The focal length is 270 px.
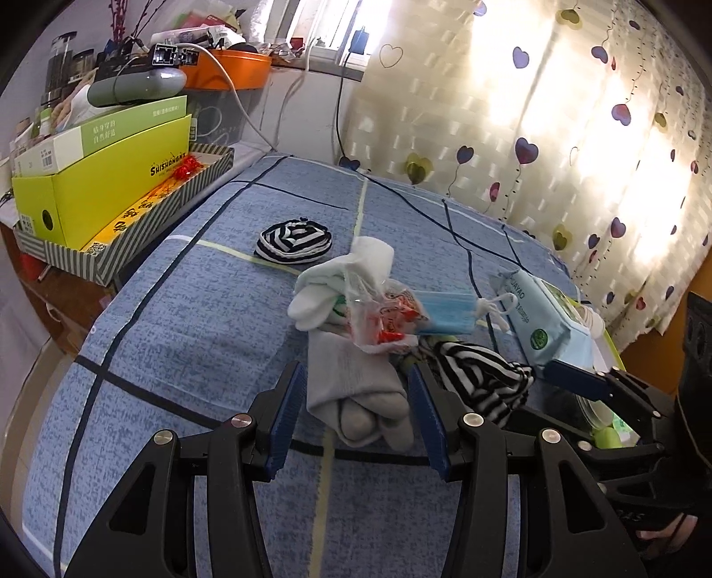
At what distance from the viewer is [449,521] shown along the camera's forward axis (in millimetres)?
128

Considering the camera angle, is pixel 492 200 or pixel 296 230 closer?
pixel 296 230

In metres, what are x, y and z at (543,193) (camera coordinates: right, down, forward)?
(0.456, -0.253, 0.505)

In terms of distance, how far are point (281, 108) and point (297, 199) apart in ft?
1.145

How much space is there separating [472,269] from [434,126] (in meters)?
0.313

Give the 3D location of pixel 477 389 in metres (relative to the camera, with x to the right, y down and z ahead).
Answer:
(0.079, 0.059, 0.156)

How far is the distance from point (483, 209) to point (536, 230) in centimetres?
18.2

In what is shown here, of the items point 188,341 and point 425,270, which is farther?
point 425,270

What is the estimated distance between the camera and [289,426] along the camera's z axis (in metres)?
0.086

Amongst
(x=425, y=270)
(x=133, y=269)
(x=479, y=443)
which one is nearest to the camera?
(x=479, y=443)

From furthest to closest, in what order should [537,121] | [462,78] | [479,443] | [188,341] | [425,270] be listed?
[537,121]
[462,78]
[425,270]
[188,341]
[479,443]

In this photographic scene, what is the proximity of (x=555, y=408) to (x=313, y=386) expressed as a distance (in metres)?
0.246

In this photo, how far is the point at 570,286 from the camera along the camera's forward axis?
46.0 centimetres

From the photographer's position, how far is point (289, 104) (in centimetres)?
49.3

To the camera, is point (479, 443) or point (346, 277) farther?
point (346, 277)

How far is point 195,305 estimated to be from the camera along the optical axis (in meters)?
0.187

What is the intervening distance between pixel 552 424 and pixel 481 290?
258 millimetres

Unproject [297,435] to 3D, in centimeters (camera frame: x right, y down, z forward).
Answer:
(-3.4, 8.4, 15.1)

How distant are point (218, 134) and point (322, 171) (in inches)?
9.45

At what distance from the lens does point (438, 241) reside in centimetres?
38.0

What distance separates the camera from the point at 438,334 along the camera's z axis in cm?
19.0

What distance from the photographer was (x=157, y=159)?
269 millimetres

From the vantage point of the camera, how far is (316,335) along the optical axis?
16.8 cm
